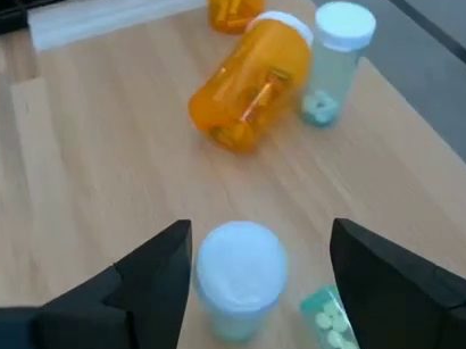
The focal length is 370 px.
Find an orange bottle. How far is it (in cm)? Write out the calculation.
Position in the image: (252, 89)
Edge pixels: (213, 137), (304, 23)
Size in pixels = √((304 - 213)² + (137 - 23)²) = 146 px
True size ≈ 7.8 cm
Depth = focal length · true size / size in pixels = 370 · 7.8 / 146 = 19.8 cm
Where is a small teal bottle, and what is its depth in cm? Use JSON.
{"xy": [343, 18], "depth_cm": 16.1}
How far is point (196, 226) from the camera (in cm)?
17.8
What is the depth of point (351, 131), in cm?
20.8
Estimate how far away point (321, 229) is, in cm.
17.6
